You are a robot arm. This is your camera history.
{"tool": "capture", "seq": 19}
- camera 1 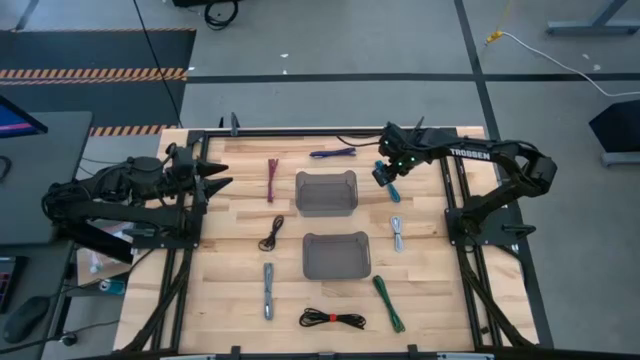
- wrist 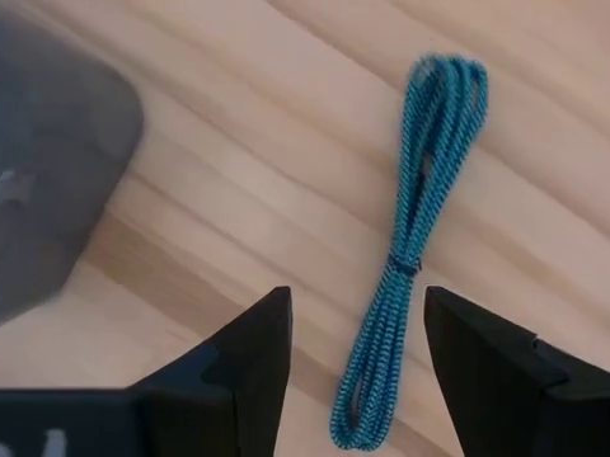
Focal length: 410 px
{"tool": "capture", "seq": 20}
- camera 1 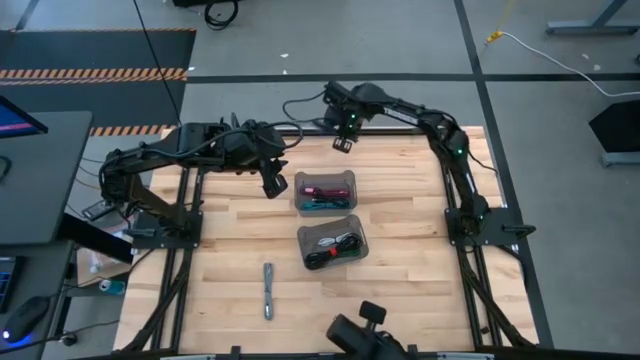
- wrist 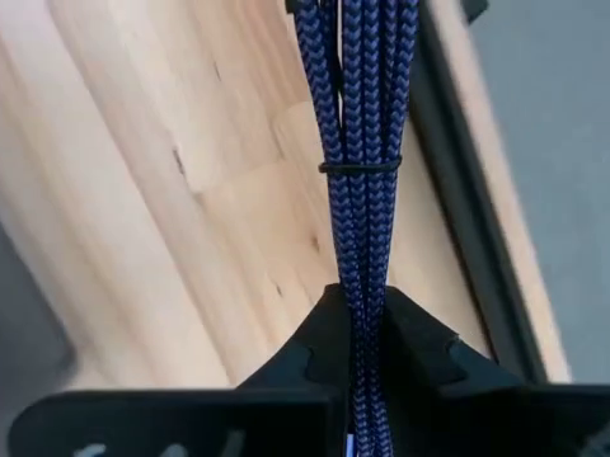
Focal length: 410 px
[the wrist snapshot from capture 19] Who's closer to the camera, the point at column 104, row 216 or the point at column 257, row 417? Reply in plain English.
That would be the point at column 257, row 417.
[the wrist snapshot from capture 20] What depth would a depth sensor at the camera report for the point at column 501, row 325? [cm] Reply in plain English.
Roughly 21.9 centimeters from the viewpoint.
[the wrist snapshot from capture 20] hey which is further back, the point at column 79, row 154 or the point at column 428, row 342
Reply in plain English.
Looks like the point at column 79, row 154.
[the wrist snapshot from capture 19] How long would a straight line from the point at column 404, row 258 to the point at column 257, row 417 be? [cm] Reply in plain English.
About 11.6 centimeters.
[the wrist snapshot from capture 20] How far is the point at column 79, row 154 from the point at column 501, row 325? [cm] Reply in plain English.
The distance is about 23.0 centimeters.
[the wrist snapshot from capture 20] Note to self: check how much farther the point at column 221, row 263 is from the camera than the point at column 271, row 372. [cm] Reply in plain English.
Depth difference is 14.6 centimeters.
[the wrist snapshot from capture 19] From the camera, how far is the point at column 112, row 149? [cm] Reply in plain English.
20.2 centimeters or so.
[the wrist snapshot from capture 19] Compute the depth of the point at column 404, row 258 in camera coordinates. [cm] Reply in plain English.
Estimated at 17.4 centimeters.
